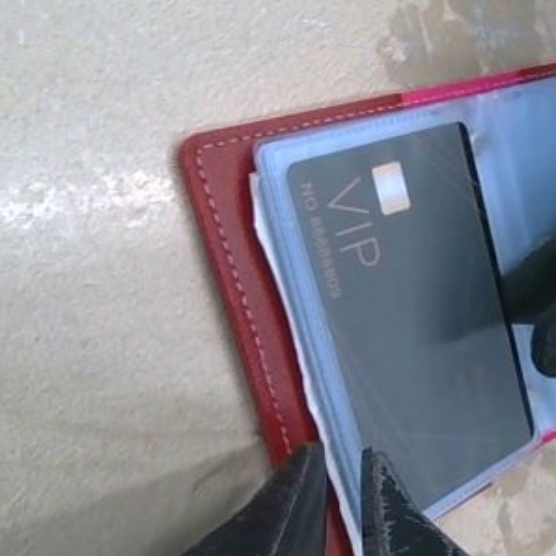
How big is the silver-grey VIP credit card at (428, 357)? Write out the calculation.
Actual size ≈ 8.7 cm
Endpoints: (373, 142), (461, 486)
Size in pixels = sqrt((461 - 373)^2 + (486 - 142)^2) = 355 px
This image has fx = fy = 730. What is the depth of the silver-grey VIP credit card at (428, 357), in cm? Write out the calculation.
Depth = focal length * actual size / size in pixels = 730 * 8.7 / 355 = 17.9 cm
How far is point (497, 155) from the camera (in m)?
0.192
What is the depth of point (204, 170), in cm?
14.7
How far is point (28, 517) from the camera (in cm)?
13.0
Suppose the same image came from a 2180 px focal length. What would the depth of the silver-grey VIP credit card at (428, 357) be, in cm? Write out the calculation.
Depth = focal length * actual size / size in pixels = 2180 * 8.7 / 355 = 53.4 cm
